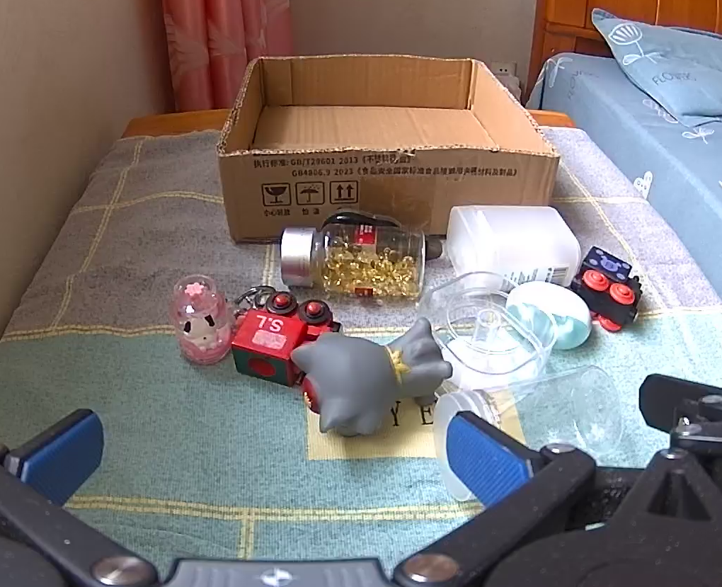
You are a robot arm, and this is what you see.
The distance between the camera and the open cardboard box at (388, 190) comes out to 378 millimetres.
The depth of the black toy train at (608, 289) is 340 millimetres.
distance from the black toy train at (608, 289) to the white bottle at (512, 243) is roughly 77 millimetres
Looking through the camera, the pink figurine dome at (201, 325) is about 299 millimetres away.
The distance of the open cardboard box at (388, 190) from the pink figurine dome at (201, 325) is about 167 millimetres.
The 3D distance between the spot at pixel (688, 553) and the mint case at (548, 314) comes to 279 millimetres.
